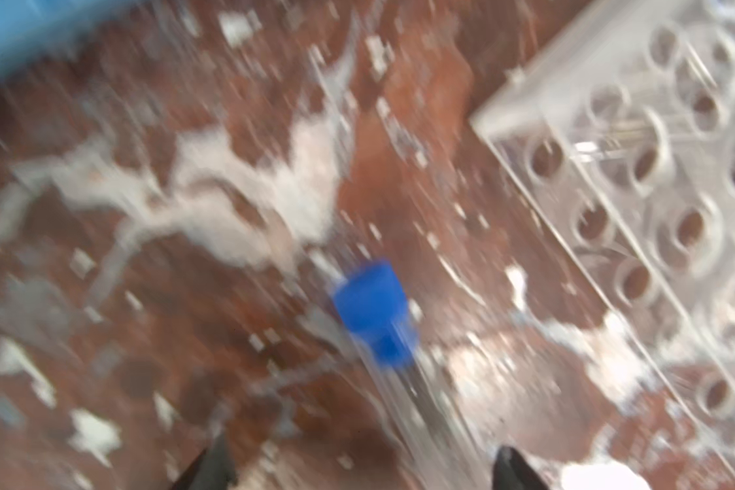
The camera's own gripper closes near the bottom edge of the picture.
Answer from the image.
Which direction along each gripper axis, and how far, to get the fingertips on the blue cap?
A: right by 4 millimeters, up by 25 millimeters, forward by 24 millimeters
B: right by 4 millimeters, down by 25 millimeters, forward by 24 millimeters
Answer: A
